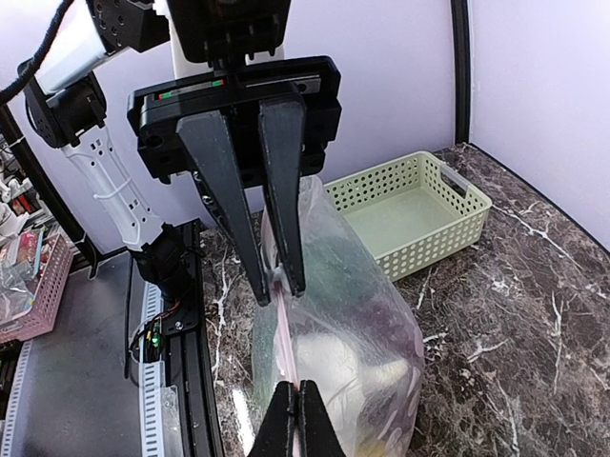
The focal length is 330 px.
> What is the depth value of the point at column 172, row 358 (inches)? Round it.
around 19 inches
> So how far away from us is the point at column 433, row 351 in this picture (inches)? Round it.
around 16 inches
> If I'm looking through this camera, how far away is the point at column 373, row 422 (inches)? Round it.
around 8 inches
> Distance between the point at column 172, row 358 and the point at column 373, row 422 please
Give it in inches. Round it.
around 15 inches
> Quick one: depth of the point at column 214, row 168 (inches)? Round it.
around 5 inches
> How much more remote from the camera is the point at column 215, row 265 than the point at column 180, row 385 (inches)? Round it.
around 7 inches
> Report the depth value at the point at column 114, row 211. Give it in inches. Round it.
around 17 inches
